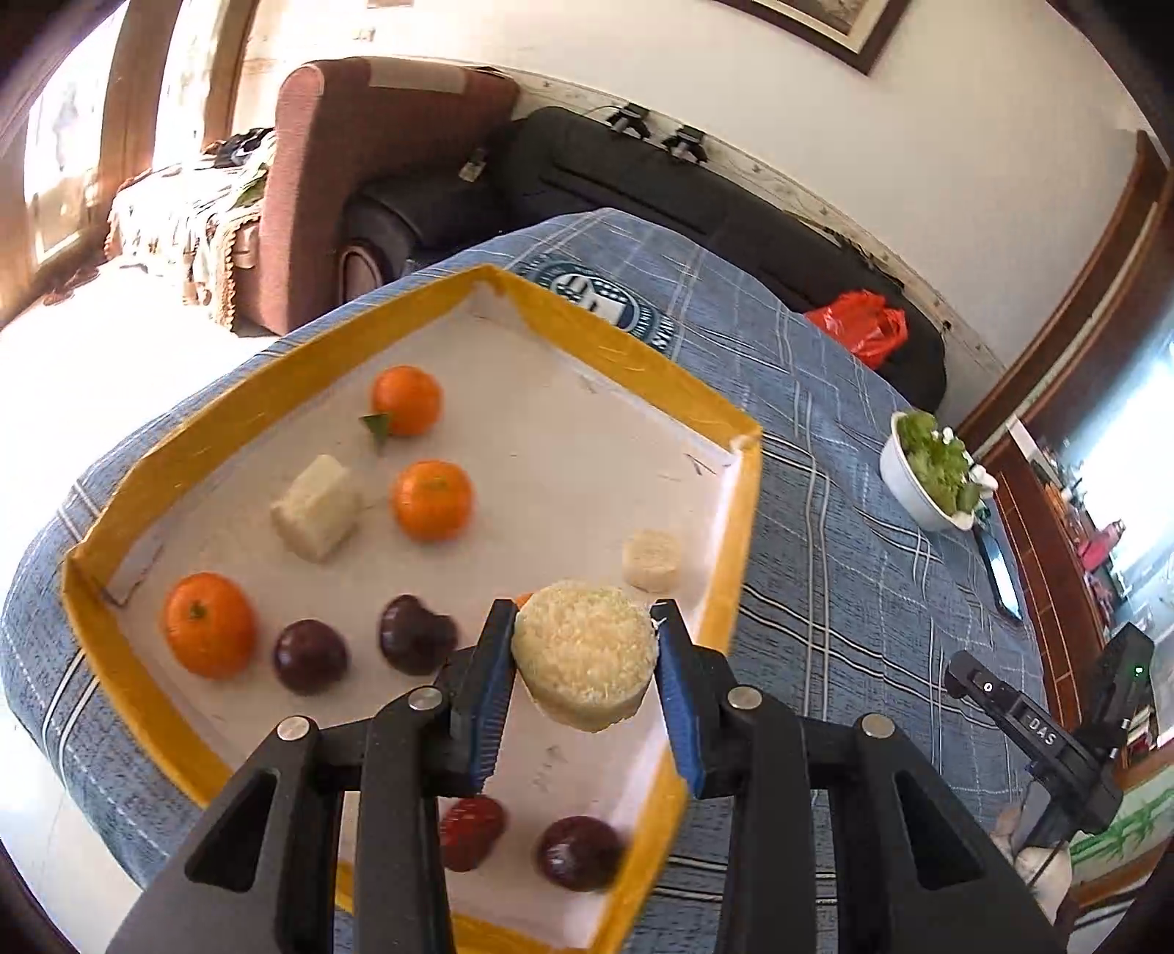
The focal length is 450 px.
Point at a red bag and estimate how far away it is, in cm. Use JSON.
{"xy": [859, 335], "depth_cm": 95.6}
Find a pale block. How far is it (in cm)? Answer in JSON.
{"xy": [318, 507], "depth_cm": 14.9}
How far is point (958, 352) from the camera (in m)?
1.329
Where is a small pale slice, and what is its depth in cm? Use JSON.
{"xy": [651, 560], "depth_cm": 21.1}
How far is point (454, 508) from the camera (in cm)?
17.9
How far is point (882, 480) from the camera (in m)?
0.406
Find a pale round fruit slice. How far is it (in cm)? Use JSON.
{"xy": [585, 655], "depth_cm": 9.5}
